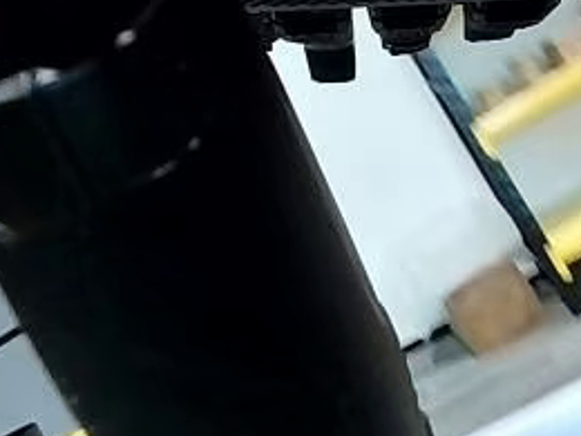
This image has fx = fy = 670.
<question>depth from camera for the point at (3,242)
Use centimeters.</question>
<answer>6.3 centimeters</answer>
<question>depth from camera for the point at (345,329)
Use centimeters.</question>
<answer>7.4 centimeters</answer>
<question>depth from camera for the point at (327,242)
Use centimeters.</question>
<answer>7.1 centimeters</answer>
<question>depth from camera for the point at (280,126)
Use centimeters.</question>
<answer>6.5 centimeters</answer>
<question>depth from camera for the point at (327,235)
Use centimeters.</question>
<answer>7.1 centimeters</answer>
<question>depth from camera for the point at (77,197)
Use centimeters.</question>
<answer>5.9 centimeters</answer>
